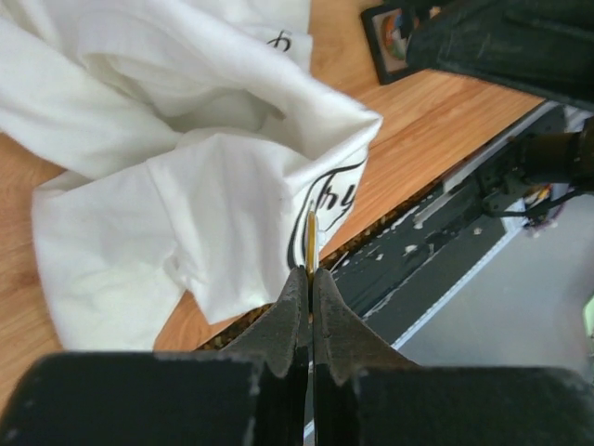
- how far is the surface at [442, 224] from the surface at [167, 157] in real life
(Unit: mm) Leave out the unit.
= 330
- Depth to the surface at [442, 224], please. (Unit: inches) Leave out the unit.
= 17.9
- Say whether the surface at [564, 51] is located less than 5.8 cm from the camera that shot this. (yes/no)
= No
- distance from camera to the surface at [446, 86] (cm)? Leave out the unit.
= 43.4
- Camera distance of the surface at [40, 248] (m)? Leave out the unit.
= 0.247
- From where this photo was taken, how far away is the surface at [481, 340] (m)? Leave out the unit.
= 0.515
